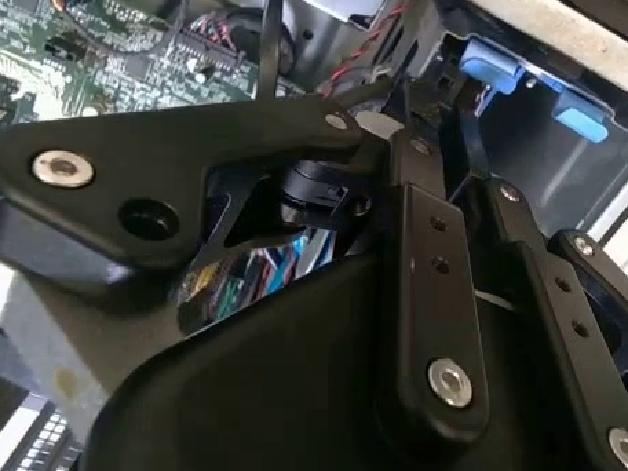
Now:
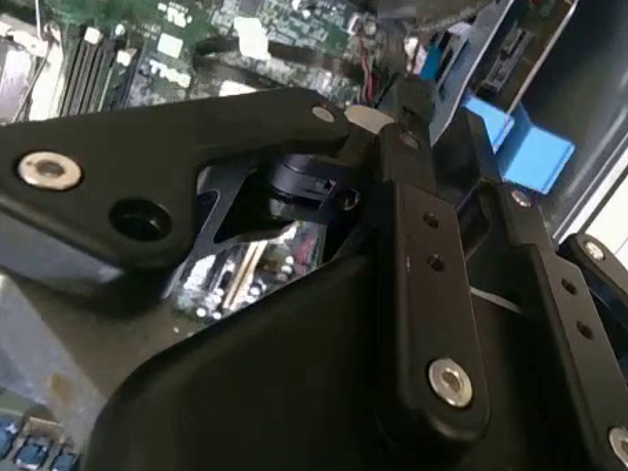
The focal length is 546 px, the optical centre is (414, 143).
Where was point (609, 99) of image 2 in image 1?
hidden
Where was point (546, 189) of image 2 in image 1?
hidden
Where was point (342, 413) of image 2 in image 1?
on the gripper
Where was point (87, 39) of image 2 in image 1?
out of view
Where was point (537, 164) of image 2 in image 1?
hidden
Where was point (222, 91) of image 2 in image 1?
hidden
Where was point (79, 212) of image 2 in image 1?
on the gripper
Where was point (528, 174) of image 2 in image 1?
hidden
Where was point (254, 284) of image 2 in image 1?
hidden
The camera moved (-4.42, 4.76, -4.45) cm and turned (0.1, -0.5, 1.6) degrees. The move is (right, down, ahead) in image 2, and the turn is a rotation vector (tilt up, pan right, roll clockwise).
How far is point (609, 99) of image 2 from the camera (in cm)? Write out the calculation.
Match in image 1: hidden, so can't triangulate
Estimated depth ≈ 25.3 cm
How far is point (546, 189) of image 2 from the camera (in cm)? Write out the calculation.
Match in image 1: hidden, so can't triangulate
Estimated depth ≈ 23.8 cm
